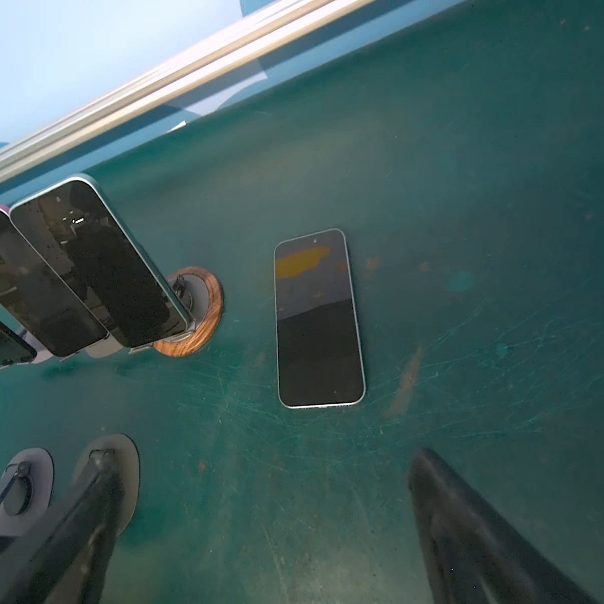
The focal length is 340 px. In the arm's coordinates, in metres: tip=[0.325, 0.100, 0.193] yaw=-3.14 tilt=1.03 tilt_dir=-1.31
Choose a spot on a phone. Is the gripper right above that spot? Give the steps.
Phone: pixel (318, 336)
Where the gripper would land: (357, 474)
Error right in the image: about -0.018 m
Error up in the image: about 0.097 m
Image right, in the arm's axes = (cos(yaw), sin(yaw)) = (cos(-3.14), sin(-3.14)) = (-1.000, -0.002)
Image up, in the arm's axes = (-sin(yaw), cos(yaw)) = (0.002, -1.000)
Move = error right * image right + error up * image up = -0.018 * (-1.000, -0.002) + 0.097 * (0.002, -1.000) = (0.018, -0.097) m
Goal = tip + move = (0.325, 0.100) + (0.018, -0.097) = (0.343, 0.003) m
Distance to move = sqrt(0.018^2 + (-0.097)^2) = 0.099 m
Lined up (within 0.02 m)? 0.099 >= 0.02, so no
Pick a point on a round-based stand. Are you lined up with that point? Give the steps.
Round-based stand: pixel (201, 282)
Where the gripper would land: (357, 474)
Error right in the image: about -0.137 m
Error up in the image: about 0.170 m
Image right, in the arm's axes = (cos(yaw), sin(yaw)) = (cos(-3.14), sin(-3.14)) = (-1.000, -0.002)
Image up, in the arm's axes = (-sin(yaw), cos(yaw)) = (0.002, -1.000)
Move = error right * image right + error up * image up = -0.137 * (-1.000, -0.002) + 0.170 * (0.002, -1.000) = (0.137, -0.170) m
Goal = tip + move = (0.325, 0.100) + (0.137, -0.170) = (0.462, -0.070) m
Distance to move = sqrt(0.137^2 + (-0.170)^2) = 0.218 m
Lined up (within 0.02 m)? 0.218 >= 0.02, so no
